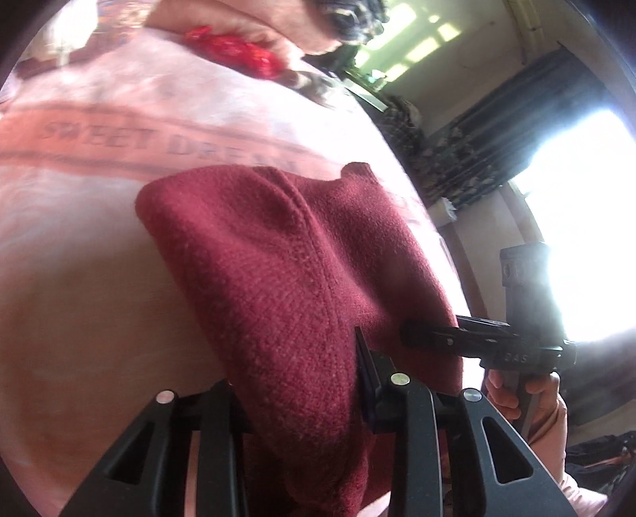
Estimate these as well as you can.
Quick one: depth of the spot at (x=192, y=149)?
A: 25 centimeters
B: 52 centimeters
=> A: 25 centimeters
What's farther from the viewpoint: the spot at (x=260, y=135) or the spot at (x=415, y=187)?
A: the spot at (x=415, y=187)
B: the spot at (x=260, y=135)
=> A: the spot at (x=415, y=187)
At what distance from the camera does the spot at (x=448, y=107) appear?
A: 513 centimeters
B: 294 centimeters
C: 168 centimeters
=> C: 168 centimeters
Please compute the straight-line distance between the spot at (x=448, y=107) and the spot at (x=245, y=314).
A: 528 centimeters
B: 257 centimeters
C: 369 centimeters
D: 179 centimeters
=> B: 257 centimeters
